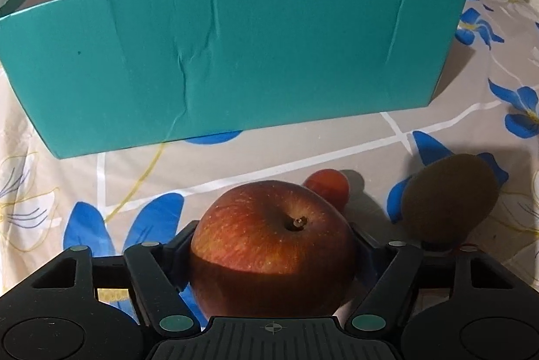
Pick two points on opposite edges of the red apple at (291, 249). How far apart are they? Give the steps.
True size ≈ 5.7 cm
Endpoints: (190, 249), (357, 249)
Apparent size = 357 - 190 = 167 px
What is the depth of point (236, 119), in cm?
20.3
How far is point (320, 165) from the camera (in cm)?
19.7
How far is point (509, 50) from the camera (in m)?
0.312
